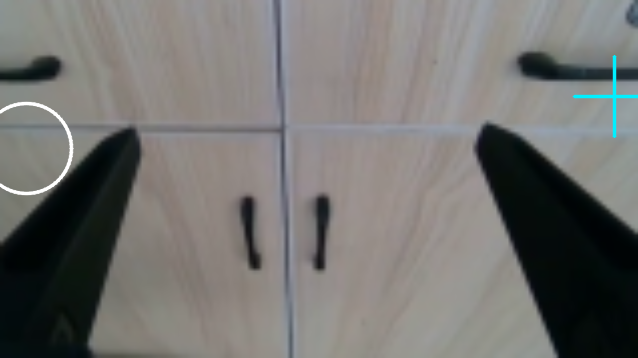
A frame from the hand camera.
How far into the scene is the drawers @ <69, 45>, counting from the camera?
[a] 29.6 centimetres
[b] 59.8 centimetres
a
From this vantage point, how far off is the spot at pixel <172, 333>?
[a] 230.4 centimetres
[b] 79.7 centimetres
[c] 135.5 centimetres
b
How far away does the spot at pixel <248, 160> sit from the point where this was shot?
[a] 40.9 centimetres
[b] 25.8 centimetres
a
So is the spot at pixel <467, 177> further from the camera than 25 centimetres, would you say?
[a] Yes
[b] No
a
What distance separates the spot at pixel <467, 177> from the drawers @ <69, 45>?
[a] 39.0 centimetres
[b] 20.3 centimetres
a
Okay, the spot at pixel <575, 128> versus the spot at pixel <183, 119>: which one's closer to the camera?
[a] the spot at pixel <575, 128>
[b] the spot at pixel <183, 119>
b
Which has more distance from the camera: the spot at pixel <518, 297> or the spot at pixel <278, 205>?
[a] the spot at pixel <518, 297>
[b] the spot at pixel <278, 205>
a
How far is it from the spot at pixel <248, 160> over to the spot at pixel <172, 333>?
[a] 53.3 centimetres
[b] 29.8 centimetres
a
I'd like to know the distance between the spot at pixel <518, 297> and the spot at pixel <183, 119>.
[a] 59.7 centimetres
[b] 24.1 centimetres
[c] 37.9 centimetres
a
